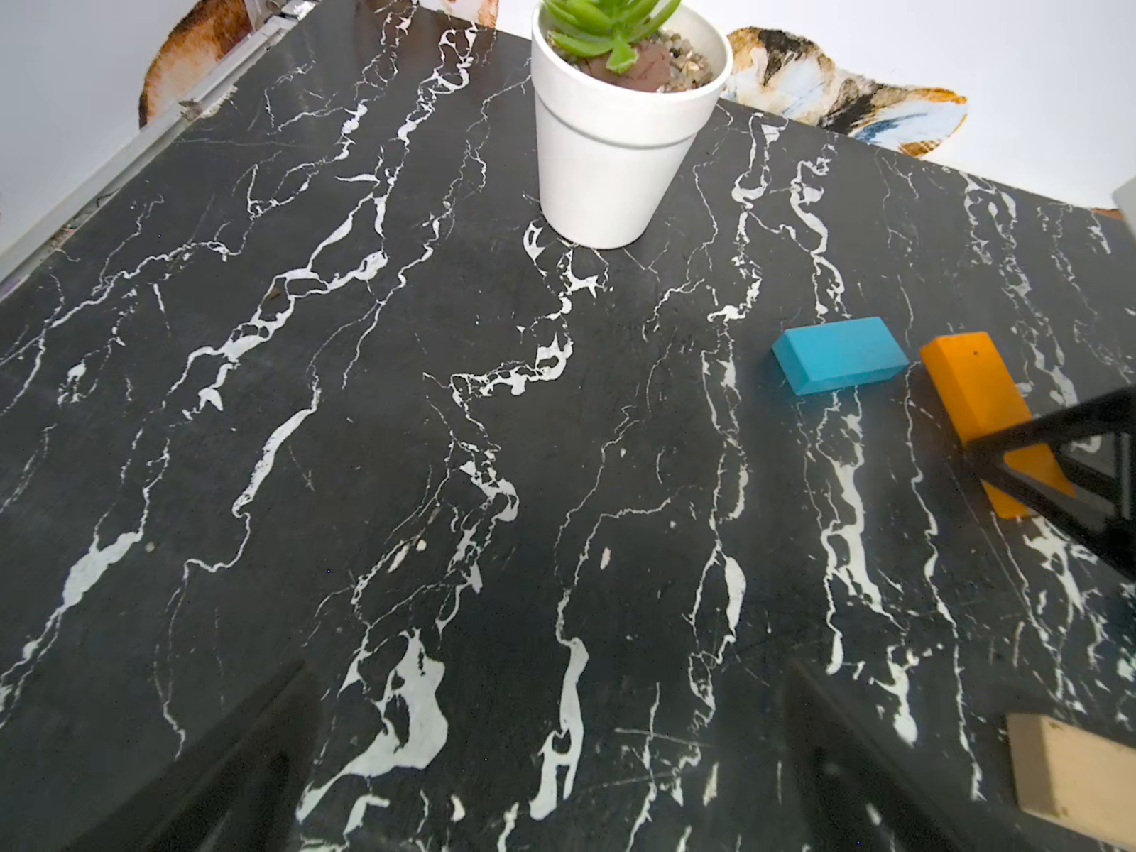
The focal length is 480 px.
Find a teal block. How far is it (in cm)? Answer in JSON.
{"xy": [829, 356], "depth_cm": 23.9}
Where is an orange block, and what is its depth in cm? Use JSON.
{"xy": [985, 406], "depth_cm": 21.7}
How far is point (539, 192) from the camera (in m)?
0.29
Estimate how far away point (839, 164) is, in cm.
34.1
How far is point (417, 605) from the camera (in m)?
0.18
